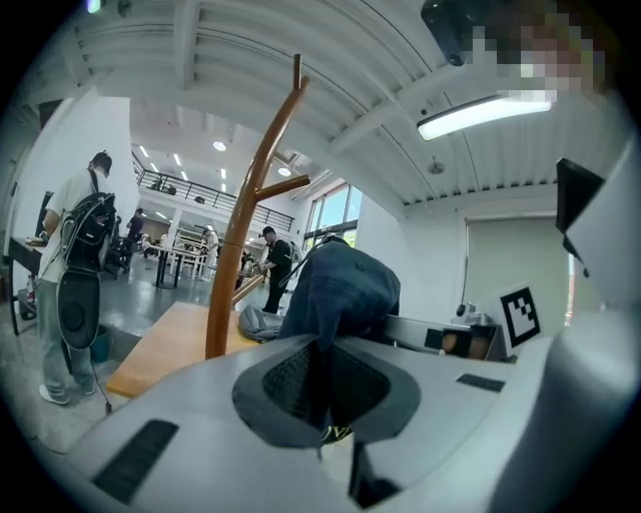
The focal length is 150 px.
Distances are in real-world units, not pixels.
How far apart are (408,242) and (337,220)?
9.543ft

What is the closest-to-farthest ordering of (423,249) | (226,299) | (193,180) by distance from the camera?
1. (226,299)
2. (423,249)
3. (193,180)

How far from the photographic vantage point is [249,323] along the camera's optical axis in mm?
913

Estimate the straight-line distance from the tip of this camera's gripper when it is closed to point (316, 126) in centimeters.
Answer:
210.5

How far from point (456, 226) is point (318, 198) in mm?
5554

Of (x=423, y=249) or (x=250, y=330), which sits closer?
(x=250, y=330)

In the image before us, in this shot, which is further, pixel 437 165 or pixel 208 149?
pixel 208 149

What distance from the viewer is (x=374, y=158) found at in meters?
1.804

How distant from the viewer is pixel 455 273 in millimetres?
1936

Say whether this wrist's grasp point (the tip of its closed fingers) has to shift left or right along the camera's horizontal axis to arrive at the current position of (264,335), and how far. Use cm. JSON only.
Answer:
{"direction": "left", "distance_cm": 35.9}

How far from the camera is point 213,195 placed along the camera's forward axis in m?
5.965

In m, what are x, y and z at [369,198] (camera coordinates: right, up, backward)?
(1.243, 1.498, -3.631)

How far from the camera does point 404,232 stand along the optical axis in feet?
9.198

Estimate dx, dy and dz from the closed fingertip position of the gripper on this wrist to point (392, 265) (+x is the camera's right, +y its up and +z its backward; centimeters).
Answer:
(147.8, -10.7, -285.6)

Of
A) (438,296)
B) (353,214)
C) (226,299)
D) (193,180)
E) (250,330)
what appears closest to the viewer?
(226,299)

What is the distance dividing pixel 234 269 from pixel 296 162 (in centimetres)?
636.7

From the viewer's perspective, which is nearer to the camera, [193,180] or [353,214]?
[353,214]

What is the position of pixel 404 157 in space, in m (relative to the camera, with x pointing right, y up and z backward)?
(1.098, 1.310, -1.630)

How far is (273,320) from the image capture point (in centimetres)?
111.2

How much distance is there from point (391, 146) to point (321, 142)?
872mm

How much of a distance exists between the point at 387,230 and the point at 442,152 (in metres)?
1.948

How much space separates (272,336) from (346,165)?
6.956 ft

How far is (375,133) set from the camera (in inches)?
55.50

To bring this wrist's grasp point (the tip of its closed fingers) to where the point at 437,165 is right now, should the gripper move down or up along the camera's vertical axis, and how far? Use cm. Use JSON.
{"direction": "up", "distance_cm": 102.1}

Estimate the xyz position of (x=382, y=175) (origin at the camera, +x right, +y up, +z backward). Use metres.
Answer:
(0.960, 1.273, -2.099)

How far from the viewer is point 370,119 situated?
44.52 inches

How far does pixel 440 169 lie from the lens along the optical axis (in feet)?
4.037
